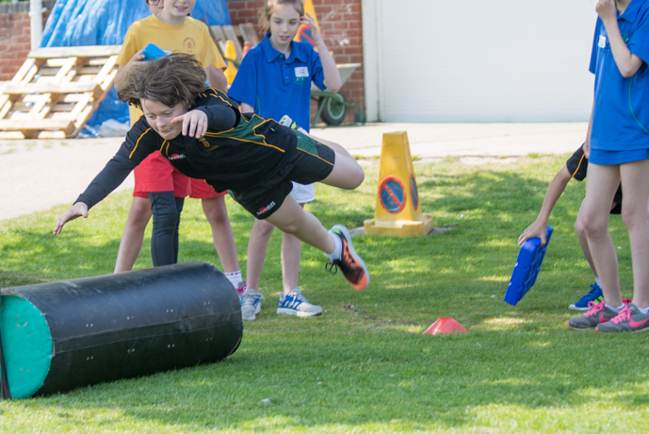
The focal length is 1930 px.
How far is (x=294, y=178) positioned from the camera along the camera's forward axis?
10349 millimetres

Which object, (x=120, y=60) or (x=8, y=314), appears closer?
(x=8, y=314)

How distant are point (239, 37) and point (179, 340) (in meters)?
22.3

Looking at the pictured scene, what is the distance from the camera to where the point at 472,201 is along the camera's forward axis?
1841 centimetres

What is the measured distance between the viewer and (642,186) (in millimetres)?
9385

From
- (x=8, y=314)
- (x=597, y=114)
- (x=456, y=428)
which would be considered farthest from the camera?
(x=597, y=114)

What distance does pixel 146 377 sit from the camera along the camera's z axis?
8.57 metres

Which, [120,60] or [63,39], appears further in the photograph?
[63,39]

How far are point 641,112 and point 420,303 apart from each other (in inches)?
130

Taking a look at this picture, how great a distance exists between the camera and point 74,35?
30933 mm

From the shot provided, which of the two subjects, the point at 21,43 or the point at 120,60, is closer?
the point at 120,60

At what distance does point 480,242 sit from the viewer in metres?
16.0

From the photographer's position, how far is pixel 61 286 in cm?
813

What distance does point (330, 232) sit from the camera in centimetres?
1155

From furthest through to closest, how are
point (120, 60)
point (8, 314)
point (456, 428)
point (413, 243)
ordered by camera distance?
point (413, 243), point (120, 60), point (8, 314), point (456, 428)

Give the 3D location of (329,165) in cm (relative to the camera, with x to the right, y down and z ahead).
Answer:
(3, -28, 1045)

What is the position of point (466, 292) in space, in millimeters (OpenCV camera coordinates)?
(931, 496, 12676)

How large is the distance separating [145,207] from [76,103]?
679 inches

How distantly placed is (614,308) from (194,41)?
10.8 ft

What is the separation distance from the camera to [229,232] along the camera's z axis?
11.8 meters

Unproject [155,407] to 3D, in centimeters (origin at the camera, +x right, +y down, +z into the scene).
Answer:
(-65, 74, 749)

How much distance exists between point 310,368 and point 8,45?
25867 millimetres

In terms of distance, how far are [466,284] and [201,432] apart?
6.68 metres
